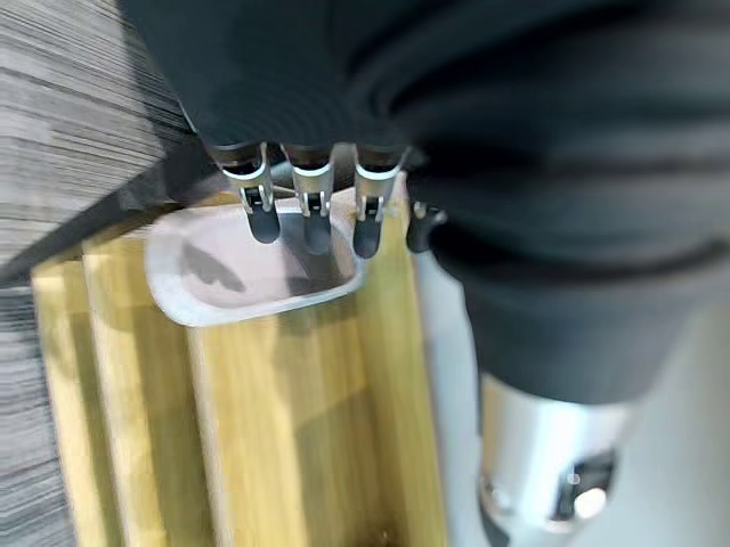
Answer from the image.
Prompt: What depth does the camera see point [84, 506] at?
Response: 45.5 centimeters

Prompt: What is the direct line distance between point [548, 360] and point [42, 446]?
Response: 67.3 centimeters

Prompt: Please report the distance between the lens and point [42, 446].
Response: 48.7 centimeters

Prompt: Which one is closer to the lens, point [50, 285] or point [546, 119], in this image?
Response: Point [546, 119]

